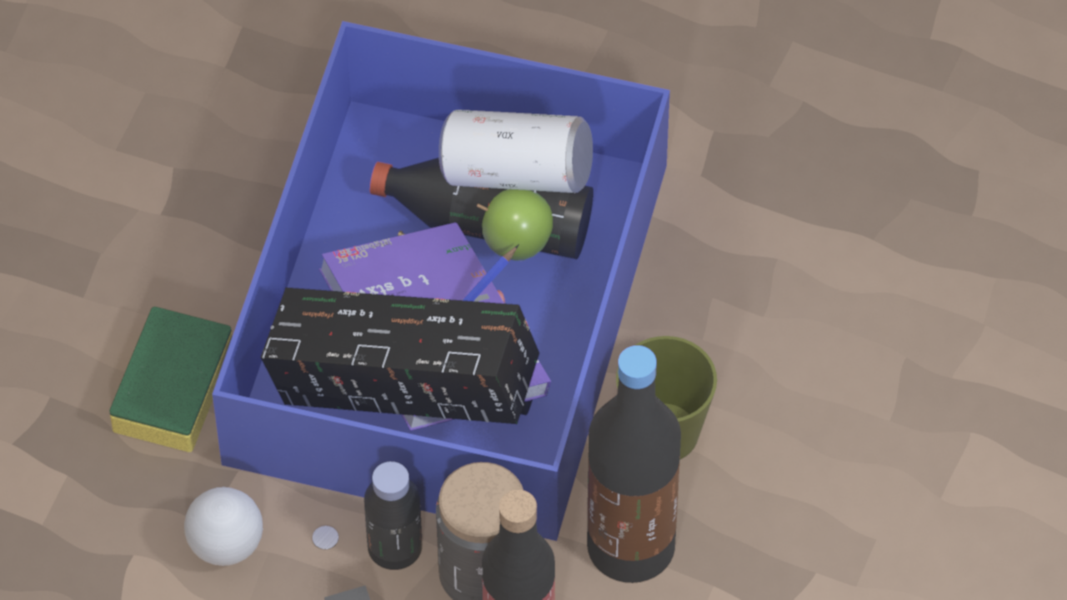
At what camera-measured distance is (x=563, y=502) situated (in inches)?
145.58

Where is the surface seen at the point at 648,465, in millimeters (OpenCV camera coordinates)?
(93, 135, 3531)

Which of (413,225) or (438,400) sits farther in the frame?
(413,225)

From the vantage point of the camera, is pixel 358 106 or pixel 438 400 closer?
pixel 438 400

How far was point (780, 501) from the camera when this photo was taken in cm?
373.4

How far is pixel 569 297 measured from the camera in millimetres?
3842

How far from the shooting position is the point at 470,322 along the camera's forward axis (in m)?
3.617

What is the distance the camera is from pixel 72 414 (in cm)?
378.3

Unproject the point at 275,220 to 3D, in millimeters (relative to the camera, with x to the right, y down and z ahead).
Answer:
(-223, -69, 3746)

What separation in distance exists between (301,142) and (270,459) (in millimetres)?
283

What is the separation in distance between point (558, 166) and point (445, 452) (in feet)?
0.912

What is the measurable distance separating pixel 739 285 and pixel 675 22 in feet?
0.961

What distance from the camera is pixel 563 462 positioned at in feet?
11.959

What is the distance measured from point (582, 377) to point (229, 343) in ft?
1.106

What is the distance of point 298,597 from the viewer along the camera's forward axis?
145.10 inches

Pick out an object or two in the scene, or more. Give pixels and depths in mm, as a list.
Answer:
- bottle [633, 476]: 3537 mm
- box [401, 355]: 3615 mm

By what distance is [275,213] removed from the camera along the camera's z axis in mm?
3750
